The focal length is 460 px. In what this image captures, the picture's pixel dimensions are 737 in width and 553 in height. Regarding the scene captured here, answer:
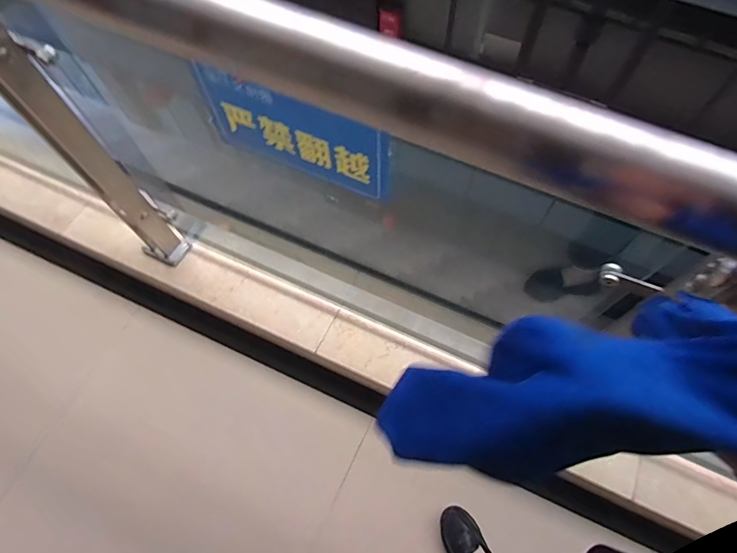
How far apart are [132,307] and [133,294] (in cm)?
5.4

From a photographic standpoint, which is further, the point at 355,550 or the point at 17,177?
the point at 17,177

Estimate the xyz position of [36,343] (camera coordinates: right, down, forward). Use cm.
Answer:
(-95.7, 19.2, 137.2)

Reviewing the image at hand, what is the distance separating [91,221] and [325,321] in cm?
80.1

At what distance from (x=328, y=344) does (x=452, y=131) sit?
3.262ft

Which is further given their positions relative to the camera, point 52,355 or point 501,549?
point 52,355

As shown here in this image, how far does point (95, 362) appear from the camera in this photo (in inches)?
53.10

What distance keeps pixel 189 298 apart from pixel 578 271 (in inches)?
44.56

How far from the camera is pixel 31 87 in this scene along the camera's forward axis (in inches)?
32.50

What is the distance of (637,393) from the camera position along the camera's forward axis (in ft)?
0.700

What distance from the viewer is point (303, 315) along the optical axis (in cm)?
130.9

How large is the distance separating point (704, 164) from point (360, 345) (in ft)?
3.419

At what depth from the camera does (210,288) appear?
1.353 m

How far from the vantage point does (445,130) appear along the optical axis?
328 millimetres

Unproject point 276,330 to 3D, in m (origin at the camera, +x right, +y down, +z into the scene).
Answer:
(-0.259, 0.152, 1.304)

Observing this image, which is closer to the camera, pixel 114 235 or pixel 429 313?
pixel 429 313

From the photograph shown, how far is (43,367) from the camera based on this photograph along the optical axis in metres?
1.326

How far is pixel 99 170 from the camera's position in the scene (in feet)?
3.325

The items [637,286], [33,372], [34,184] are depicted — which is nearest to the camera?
[637,286]

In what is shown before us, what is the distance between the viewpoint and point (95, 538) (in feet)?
3.971

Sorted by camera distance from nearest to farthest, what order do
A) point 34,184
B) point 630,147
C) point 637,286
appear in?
1. point 630,147
2. point 637,286
3. point 34,184

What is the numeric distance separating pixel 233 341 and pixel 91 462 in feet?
1.559

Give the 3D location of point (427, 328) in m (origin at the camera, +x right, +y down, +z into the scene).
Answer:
(0.164, 0.145, 1.260)
